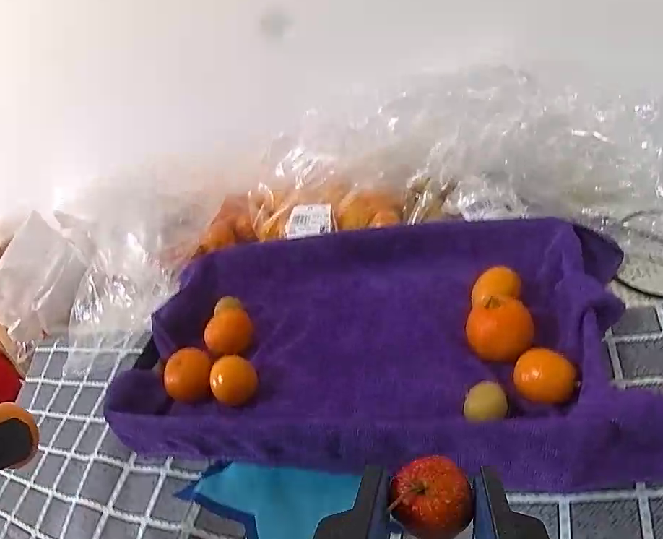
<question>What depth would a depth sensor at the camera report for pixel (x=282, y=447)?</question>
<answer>about 23cm</answer>
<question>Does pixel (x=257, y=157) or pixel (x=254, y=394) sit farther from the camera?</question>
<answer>pixel (x=257, y=157)</answer>
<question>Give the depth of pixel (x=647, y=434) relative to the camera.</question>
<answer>about 16cm</answer>
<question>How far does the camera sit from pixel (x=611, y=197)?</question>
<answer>about 37cm</answer>
